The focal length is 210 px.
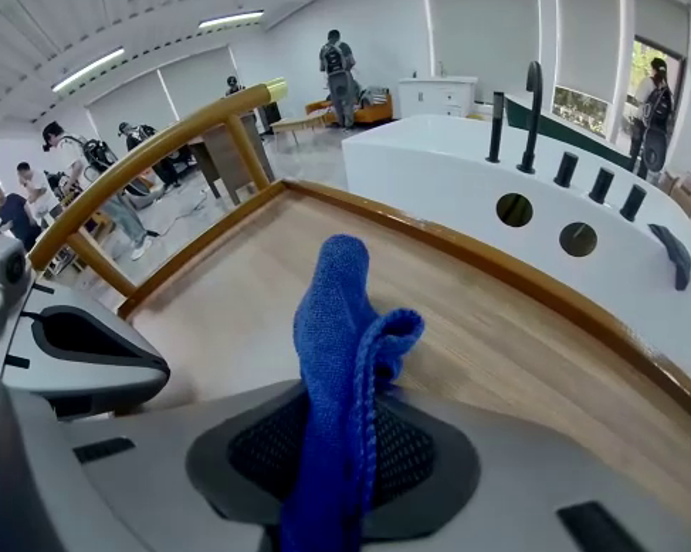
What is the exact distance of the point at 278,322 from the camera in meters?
0.148

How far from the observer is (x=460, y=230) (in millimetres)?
702

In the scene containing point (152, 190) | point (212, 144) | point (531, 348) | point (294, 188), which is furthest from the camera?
point (152, 190)

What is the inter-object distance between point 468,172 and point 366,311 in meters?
0.655

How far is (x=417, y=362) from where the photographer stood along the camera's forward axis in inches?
4.38

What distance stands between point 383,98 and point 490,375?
4091mm

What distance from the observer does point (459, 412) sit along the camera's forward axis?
6.6 cm

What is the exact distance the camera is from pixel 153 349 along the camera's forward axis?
0.119m

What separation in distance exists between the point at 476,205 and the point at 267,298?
2.249ft

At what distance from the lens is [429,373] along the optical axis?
10.6 cm

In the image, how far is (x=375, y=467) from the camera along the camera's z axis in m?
0.072

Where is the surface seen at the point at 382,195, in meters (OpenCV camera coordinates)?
(0.154, -0.336, 0.860)

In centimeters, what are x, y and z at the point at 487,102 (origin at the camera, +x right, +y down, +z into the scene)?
(203.9, -246.1, 228.2)

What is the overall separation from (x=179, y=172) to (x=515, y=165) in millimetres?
5142

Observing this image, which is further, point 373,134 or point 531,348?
point 373,134

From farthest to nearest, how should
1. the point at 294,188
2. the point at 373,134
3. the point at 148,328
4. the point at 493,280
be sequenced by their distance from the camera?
the point at 373,134, the point at 294,188, the point at 148,328, the point at 493,280

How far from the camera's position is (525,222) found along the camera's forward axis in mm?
517

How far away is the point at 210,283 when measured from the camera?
0.635ft

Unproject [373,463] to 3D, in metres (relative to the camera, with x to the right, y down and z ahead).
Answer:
(0.012, 0.077, 0.072)

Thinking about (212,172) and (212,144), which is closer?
(212,144)

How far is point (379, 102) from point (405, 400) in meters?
4.066

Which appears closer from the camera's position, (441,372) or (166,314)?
(441,372)

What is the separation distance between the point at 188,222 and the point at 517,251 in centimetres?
267.9
